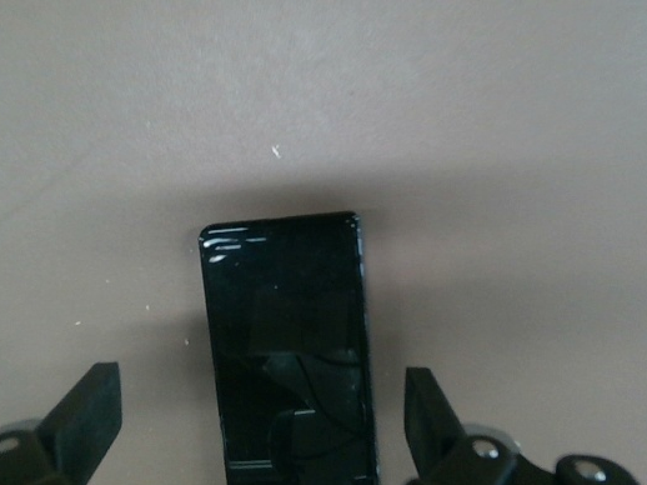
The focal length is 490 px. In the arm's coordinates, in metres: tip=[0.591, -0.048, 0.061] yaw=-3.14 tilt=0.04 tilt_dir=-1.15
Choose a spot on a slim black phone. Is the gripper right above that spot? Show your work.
Slim black phone: at (290, 356)
Spot straight below the gripper: (275, 327)
Error right in the picture ≈ 0.006 m
Error up in the picture ≈ -0.014 m
Picture right, in the arm's axes = (cos(yaw), sin(yaw)) = (cos(-3.14), sin(-3.14)) = (-1.000, -0.002)
Picture up, in the arm's axes = (-sin(yaw), cos(yaw)) = (0.002, -1.000)
Move = error right * picture right + error up * picture up = 0.006 * (-1.000, -0.002) + (-0.014) * (0.002, -1.000) = (-0.006, 0.014) m
Goal = tip + move = (0.591, -0.048) + (-0.006, 0.014) = (0.585, -0.034) m
Length of the move = sqrt((-0.006)^2 + 0.014^2) = 0.015 m
Lined up (within 0.02 m)? 0.015 < 0.02, so yes
